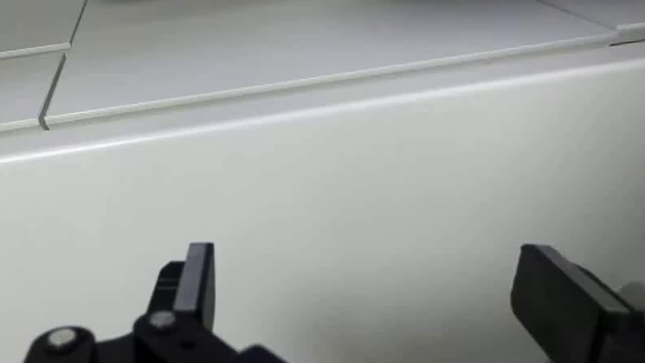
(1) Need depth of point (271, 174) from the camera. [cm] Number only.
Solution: 38.4
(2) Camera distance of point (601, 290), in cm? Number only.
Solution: 14.1
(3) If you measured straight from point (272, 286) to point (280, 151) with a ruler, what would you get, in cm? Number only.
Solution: 11.3
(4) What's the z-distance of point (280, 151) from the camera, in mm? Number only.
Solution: 376
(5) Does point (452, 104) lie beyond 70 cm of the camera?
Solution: no
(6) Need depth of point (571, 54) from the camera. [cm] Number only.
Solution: 42.0
